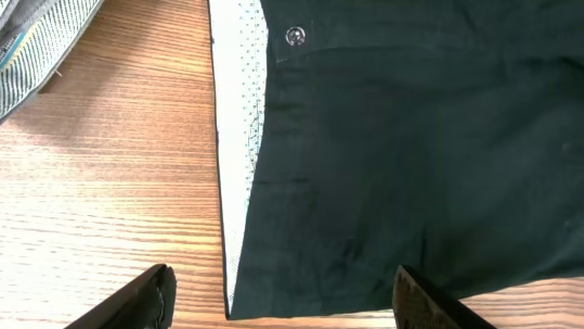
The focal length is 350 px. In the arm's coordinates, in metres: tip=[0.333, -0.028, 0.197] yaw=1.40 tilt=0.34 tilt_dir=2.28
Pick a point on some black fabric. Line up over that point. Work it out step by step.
Black fabric: pixel (444, 163)
Spot straight below the gripper: (230, 150)
Offset right in the picture ≈ 0.192 m
Offset up in the picture ≈ -0.015 m
Picture right, in the arm's axes = (cos(yaw), sin(yaw)) = (cos(1.40), sin(1.40)) = (0.170, 0.985)
Picture up, in the arm's axes = (-sin(yaw), cos(yaw)) = (-0.985, 0.170)
Move = offset right × picture right + offset up × picture up = 0.192 × (0.170, 0.985) + (-0.015) × (-0.985, 0.170) = (0.047, 0.187) m
New position = tip + move = (0.333, -0.028) + (0.047, 0.187) = (0.380, 0.159) m
Length of the move = √(0.047² + 0.187²) = 0.193 m
Lined up already (within 0.02 m)? 0.193 ≥ 0.02, so no
